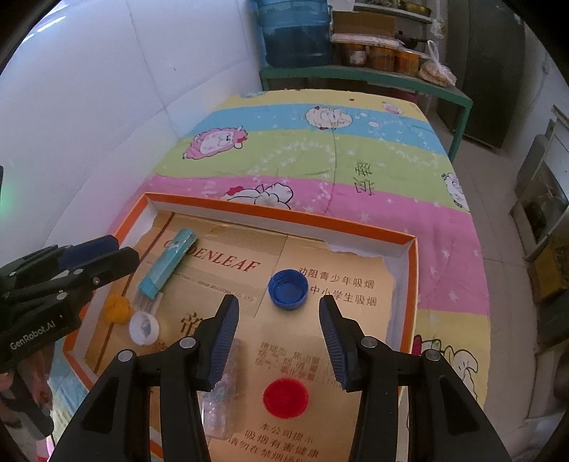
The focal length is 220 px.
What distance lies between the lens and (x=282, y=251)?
0.20m

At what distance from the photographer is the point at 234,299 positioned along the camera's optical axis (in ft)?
0.38

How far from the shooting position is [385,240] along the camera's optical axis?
16.7 cm

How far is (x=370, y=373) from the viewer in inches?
2.40

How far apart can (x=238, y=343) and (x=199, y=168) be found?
0.845ft

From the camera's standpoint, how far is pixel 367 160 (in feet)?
0.86

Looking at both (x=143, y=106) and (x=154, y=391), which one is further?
(x=143, y=106)

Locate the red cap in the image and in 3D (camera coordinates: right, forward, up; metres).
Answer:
[286, 397], at (0.004, 0.121, -0.103)

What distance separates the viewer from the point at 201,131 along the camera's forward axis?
15.13 inches

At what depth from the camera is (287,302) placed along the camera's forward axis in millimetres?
164

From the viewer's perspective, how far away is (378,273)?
6.73 inches

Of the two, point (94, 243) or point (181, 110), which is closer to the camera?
point (94, 243)

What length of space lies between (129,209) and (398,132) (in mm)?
459

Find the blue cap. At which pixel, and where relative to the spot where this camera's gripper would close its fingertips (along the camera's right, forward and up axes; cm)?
(288, 288), offset (0.5, 4.1, 0.1)

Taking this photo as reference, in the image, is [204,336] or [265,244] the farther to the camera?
[265,244]

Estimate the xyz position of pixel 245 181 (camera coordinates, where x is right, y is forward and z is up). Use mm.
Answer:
(-44, 264, 77)

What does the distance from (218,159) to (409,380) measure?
13.25 inches

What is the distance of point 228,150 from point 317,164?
0.15 m

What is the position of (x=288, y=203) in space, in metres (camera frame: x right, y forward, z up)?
(0.009, 0.231, 0.043)
